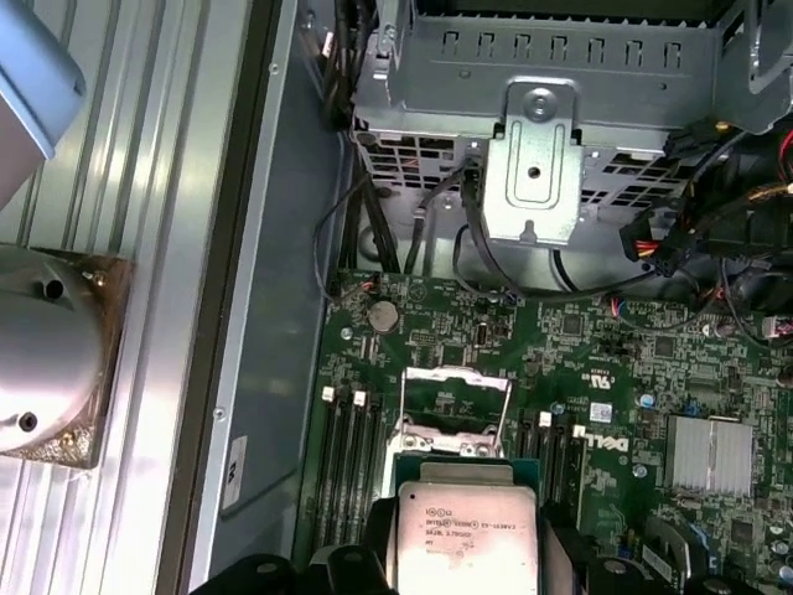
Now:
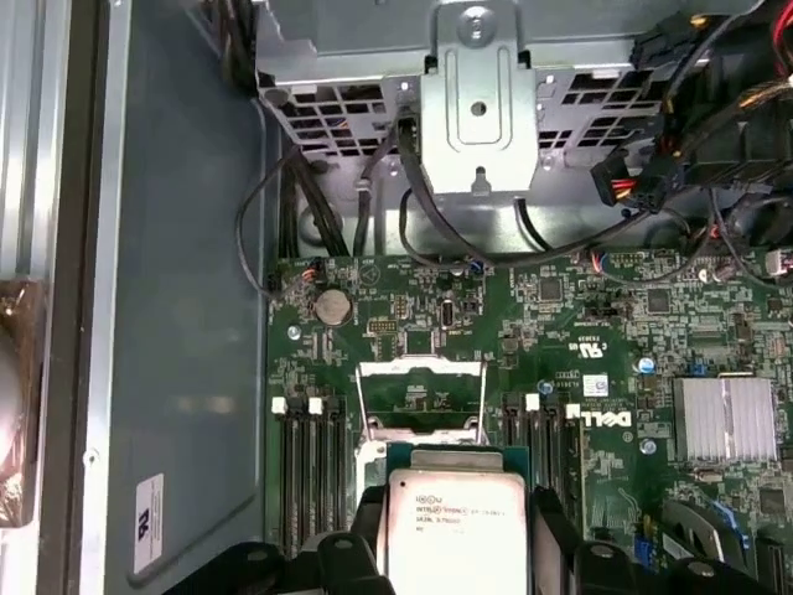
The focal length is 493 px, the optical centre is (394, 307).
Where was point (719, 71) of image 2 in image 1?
[735, 166]
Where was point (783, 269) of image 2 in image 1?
[776, 334]
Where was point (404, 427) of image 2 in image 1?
[432, 426]
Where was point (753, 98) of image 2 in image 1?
[760, 194]
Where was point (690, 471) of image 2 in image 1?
[674, 497]
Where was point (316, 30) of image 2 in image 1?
[409, 92]
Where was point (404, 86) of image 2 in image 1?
[474, 144]
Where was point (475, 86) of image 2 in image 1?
[533, 153]
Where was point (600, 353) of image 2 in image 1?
[608, 385]
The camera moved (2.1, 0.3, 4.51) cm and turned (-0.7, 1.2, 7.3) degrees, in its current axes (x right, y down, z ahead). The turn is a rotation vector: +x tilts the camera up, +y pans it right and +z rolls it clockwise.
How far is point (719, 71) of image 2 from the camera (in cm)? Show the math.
Match in image 1: (735, 166)
Lens distortion: small
With the camera's turn undone = (735, 166) rotated by (0.7, -1.2, -7.3) degrees = (701, 120)
Shift in y = 120 - 71 = 49 px
Pixels from centre = 120 - 307 = -187 px
Depth = (focal length * move down - pixels from centre * move ahead) / shift = (493 * 0.3 - (-187) * 4.51) / 49 = (147.9 - (-843.37)) / 49 = 991.27 / 49 = 20.2 cm
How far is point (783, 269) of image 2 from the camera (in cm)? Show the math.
Match in image 1: (776, 334)
Lens distortion: small
With the camera's turn undone = (776, 334) rotated by (0.7, -1.2, -7.3) degrees = (760, 280)
Shift in x = 760 - 783 = -23 px
Pixels from centre = 760 - 394 = 366 px
Depth = (focal length * move right - pixels from centre * move ahead) / shift = (493 * 2.1 - 366 * 4.51) / (-23) = (1035.3 - 1650.66) / (-23) = -615.36 / (-23) = 26.8 cm
